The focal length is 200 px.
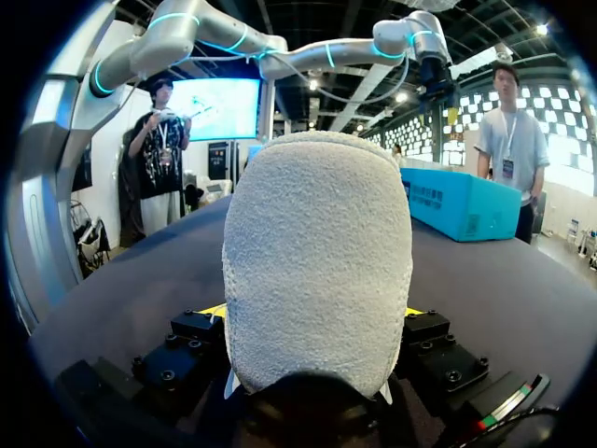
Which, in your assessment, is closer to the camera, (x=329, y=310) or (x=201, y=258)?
(x=329, y=310)

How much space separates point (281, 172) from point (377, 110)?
806.5cm

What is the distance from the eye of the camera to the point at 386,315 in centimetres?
5.4

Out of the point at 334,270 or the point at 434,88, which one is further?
the point at 434,88

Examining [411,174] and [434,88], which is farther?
[434,88]

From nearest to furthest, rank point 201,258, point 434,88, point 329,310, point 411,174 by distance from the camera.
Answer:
point 329,310 < point 201,258 < point 411,174 < point 434,88

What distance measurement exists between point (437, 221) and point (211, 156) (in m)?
4.814

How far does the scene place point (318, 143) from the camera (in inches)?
2.38

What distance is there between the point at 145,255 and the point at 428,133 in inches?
287.87

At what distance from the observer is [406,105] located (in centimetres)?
542.9

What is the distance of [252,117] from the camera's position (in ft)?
5.150

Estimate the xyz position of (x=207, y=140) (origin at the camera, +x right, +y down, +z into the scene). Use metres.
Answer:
(-0.963, -0.824, 1.500)

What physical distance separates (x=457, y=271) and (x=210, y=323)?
29.2 centimetres

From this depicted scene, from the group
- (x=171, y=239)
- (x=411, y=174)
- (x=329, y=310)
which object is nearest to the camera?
(x=329, y=310)

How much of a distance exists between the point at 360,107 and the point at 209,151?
5.809 meters

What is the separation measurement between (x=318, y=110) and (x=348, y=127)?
1332 millimetres

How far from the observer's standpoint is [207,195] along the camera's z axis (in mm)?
3507

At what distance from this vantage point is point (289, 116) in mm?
6077

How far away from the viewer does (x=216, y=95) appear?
4.527ft

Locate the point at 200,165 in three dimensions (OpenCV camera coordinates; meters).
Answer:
(-2.540, -1.454, 3.792)

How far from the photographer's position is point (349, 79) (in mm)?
4865

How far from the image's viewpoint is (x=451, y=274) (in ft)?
0.687

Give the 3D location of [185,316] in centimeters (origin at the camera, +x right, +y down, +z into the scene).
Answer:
(-5.9, 4.1, 7.1)
